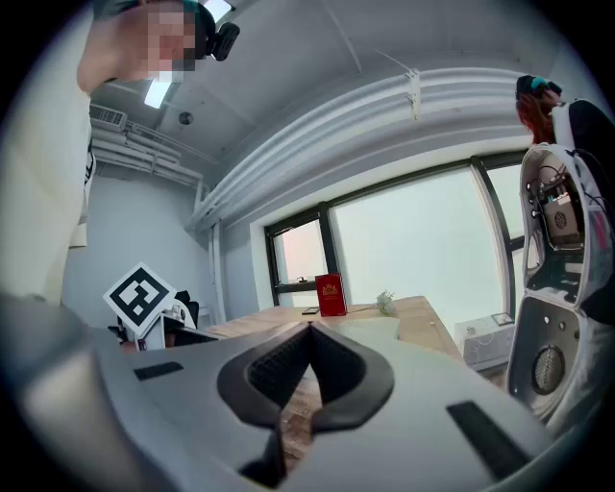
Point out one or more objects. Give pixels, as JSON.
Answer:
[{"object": "folder", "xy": [370, 329]}]

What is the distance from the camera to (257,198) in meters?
1.674

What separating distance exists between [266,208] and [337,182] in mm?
888

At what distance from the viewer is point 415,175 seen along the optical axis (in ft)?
3.658

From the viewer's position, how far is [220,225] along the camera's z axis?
6.697 ft

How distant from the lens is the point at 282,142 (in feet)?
3.098

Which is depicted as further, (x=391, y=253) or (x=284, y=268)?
(x=284, y=268)

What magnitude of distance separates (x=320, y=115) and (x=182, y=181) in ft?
7.570

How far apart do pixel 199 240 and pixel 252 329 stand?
6.515ft

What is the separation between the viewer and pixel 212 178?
85.43 inches

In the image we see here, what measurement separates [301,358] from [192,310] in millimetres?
1796

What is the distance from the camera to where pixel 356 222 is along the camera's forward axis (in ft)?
4.795

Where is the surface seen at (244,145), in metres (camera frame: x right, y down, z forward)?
(-0.987, -1.531, 1.857)

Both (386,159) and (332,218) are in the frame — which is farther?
(332,218)

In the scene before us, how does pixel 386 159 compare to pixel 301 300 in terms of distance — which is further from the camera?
pixel 301 300

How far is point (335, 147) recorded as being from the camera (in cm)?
110.6

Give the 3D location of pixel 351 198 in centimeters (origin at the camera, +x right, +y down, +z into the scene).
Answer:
(44.2, -49.6, 145.4)

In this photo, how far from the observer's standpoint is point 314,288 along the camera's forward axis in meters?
1.591
